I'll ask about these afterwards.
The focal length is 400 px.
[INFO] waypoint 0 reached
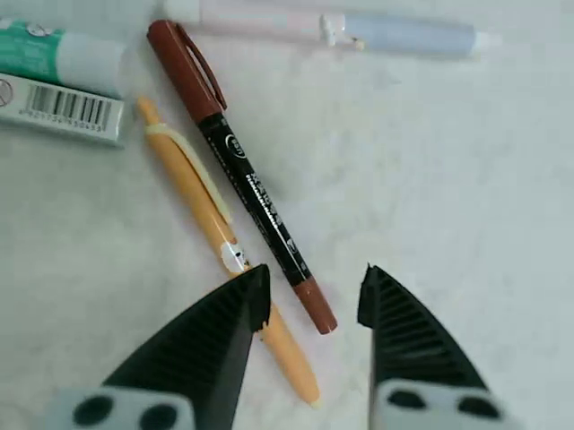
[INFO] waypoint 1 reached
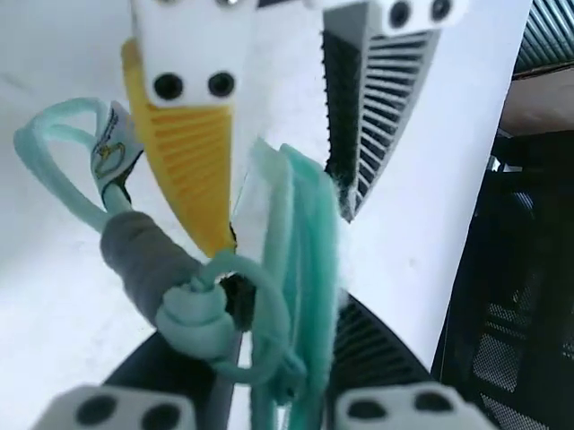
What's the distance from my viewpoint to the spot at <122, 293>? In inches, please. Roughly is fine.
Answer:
10 inches
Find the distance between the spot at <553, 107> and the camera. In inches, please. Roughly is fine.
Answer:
42 inches
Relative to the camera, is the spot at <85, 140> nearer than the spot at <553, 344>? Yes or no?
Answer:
yes
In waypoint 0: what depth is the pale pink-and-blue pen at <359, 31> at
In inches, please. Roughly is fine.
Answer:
7 inches
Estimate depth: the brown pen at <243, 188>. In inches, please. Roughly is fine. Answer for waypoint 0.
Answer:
7 inches
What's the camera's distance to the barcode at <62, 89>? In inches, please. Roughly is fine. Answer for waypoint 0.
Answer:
6 inches
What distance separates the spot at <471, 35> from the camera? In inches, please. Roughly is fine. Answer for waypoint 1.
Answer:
19 inches
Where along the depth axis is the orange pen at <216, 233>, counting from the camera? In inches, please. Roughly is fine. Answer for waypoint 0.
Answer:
7 inches
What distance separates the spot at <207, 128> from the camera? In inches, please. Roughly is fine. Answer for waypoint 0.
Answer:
7 inches
